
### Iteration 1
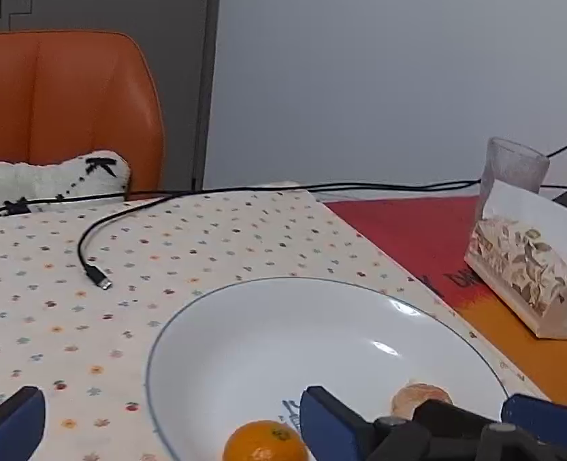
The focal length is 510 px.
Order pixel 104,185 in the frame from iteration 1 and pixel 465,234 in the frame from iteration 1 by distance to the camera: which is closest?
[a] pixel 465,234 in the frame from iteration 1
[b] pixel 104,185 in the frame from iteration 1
a
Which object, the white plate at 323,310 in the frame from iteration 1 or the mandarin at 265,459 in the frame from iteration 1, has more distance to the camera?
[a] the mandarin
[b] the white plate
b

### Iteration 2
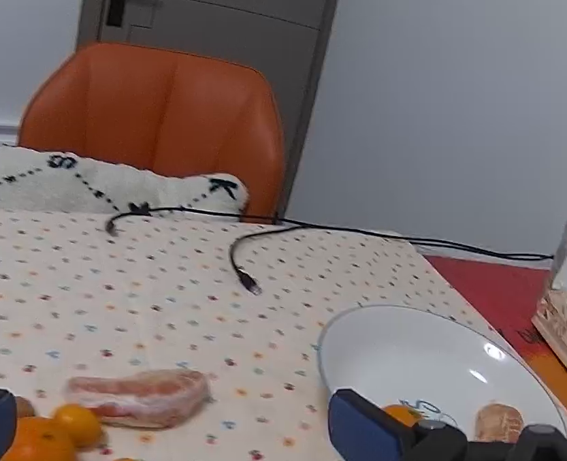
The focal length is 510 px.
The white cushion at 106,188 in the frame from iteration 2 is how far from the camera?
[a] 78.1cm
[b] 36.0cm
a

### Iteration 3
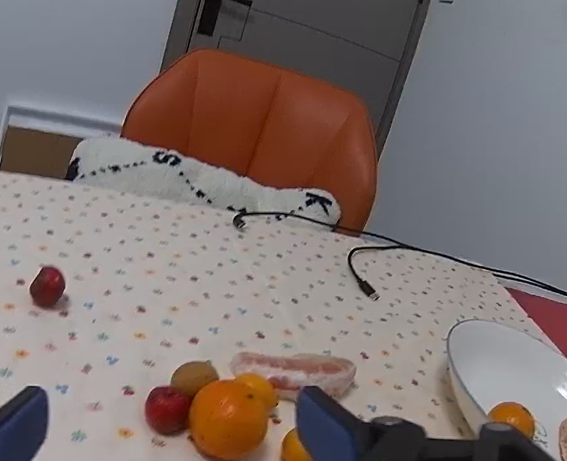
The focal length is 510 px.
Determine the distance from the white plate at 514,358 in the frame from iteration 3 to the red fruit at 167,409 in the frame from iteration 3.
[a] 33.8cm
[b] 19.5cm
a
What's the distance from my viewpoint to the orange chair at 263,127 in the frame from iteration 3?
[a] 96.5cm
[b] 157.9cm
a
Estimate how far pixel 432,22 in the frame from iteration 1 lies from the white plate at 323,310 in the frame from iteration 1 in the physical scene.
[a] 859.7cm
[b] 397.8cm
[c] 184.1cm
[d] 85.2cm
d
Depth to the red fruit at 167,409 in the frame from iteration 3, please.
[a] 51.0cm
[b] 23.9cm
b
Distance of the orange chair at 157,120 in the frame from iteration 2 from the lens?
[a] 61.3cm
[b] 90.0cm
b
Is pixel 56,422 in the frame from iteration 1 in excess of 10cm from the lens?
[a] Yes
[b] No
a
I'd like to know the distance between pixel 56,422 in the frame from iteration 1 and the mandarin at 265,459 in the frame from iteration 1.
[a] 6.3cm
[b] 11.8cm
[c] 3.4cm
b
